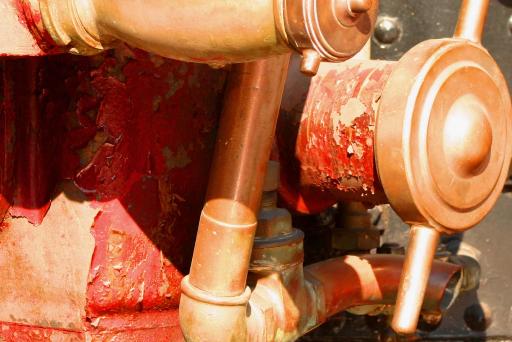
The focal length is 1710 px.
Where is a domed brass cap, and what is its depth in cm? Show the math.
Position in the image: (443, 135)
Endpoints: (440, 230), (450, 38)
Size in pixels = sqrt((450 - 440)**2 + (230 - 38)**2) = 192 px
Physical size ~ 15.2 cm
Depth = focal length * physical size / size in pixels = 1710 * 15.2 / 192 = 135.4 cm
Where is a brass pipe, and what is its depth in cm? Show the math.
Position in the image: (238, 175)
Endpoints: (214, 294), (261, 60)
Size in pixels = sqrt((261 - 214)**2 + (294 - 60)**2) = 239 px
Physical size ~ 19.1 cm
Depth = focal length * physical size / size in pixels = 1710 * 19.1 / 239 = 136.7 cm
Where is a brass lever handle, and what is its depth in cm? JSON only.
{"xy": [424, 231], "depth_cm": 135.1}
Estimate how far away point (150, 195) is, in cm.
144.9
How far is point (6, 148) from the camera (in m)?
1.446
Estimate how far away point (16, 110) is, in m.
1.452
